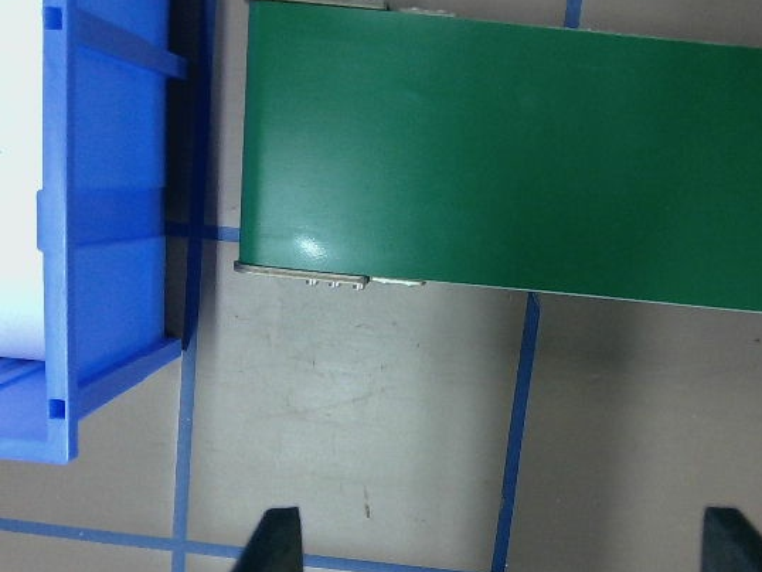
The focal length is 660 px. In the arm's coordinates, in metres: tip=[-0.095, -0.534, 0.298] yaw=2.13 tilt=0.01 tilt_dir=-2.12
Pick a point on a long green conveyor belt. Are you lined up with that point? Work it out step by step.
Long green conveyor belt: pixel (422, 146)
Where the gripper would land: (479, 320)
Gap right in the image ≈ -0.032 m
Gap up in the image ≈ 0.114 m
Image right, in the arm's axes = (cos(yaw), sin(yaw)) = (cos(2.13), sin(2.13)) = (-0.531, 0.848)
Image up, in the arm's axes = (-sin(yaw), cos(yaw)) = (-0.848, -0.531)
Move = gap right × image right + gap up × image up = -0.032 × (-0.531, 0.848) + 0.114 × (-0.848, -0.531) = (-0.080, -0.088) m
New position = tip + move = (-0.095, -0.534) + (-0.080, -0.088) = (-0.175, -0.622) m
Distance to move = √((-0.080)² + (-0.088)²) = 0.119 m
Lined up (within 0.02 m)? 0.119 ≥ 0.02, so no
